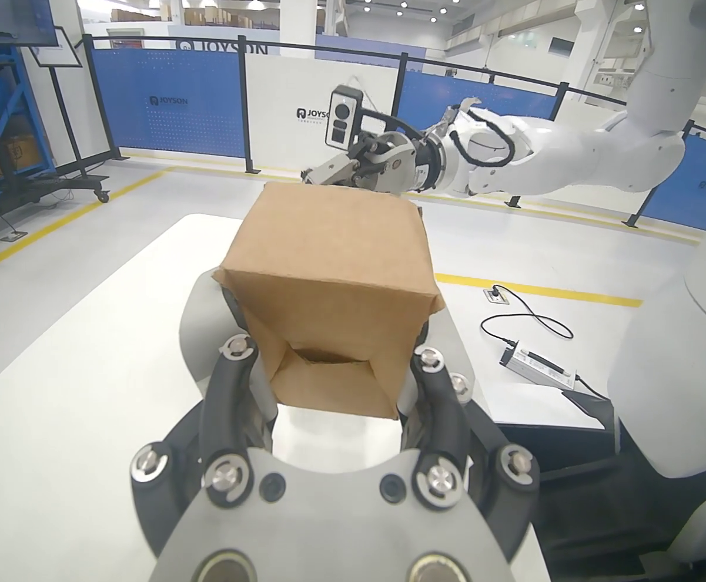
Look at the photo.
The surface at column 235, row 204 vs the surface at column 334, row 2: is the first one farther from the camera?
nope
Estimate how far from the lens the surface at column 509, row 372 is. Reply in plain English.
I'd say 4.1 ft.
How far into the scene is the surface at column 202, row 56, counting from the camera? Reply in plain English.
It's about 7.7 ft away.
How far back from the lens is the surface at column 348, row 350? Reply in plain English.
The depth is 0.4 ft.
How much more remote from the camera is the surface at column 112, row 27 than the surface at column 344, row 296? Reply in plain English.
Roughly 7.9 ft.
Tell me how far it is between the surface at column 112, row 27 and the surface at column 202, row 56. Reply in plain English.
I'd say 4.4 ft.
